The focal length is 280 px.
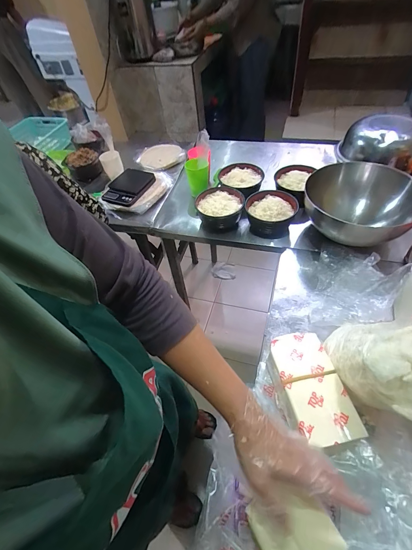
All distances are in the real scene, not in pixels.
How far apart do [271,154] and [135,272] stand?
0.92 metres

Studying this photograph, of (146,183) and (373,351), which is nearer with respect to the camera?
(373,351)

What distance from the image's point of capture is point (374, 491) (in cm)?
41.7

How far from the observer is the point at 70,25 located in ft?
4.92

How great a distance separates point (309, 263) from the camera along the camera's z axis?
2.368 feet

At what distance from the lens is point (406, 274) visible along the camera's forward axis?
0.56 m

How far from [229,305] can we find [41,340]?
1.37 metres

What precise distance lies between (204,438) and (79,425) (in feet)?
3.40

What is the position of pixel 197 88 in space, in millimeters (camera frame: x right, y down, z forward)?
(-49, -1133, 1704)

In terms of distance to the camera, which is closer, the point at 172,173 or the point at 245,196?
the point at 245,196

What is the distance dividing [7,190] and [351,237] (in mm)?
655

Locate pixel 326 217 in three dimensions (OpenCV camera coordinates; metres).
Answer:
(0.286, -0.138, 0.669)

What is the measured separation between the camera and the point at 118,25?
1524 mm

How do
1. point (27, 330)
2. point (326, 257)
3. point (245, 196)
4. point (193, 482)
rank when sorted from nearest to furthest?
point (27, 330)
point (326, 257)
point (245, 196)
point (193, 482)

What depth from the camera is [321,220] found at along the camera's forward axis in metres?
0.70

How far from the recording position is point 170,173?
109.4cm

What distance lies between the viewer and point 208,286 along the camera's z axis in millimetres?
1624

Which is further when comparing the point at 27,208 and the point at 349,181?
the point at 349,181

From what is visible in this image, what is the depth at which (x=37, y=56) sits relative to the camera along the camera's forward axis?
5.818 feet

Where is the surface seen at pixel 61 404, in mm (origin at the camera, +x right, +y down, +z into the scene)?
(-114, 103, 222)

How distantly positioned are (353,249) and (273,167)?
48.1 centimetres

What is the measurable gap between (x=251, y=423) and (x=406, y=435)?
0.31 m

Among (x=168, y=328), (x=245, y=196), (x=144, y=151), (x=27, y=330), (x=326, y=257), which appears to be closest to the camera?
(x=27, y=330)
